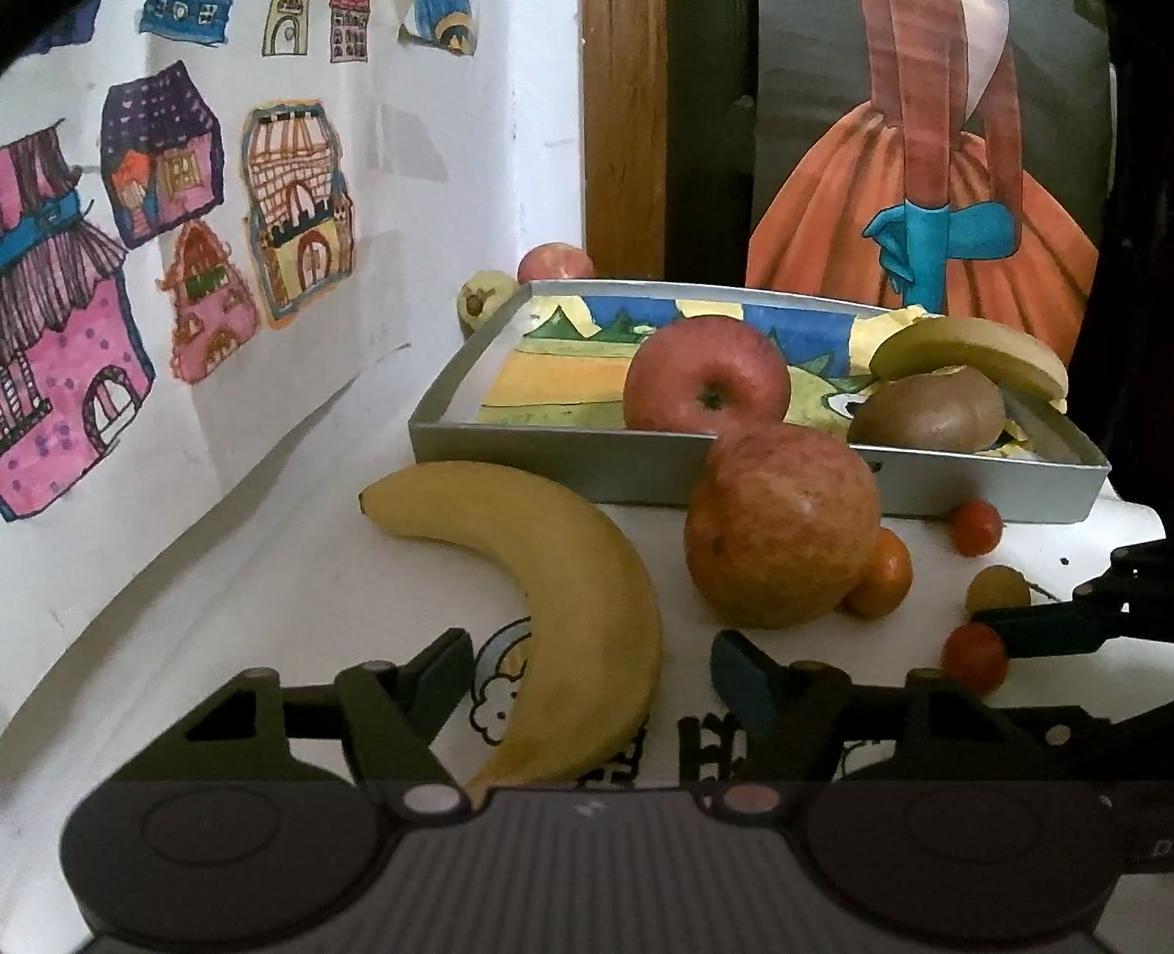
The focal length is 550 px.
Operator: Which direction, right or left, would a robot push the banana at (593, 667) to get it to the large mottled red-orange apple at (784, 505)?
Robot: right
Operator: In this wrist-camera shot, is the large mottled red-orange apple at (784, 505) to the right or the left of the grey metal tray at (601, 465)?
Robot: right
Operator: Tell me whether the grey metal tray at (601, 465) needs to go down or up in the image to reach the banana at (593, 667).
Robot: down
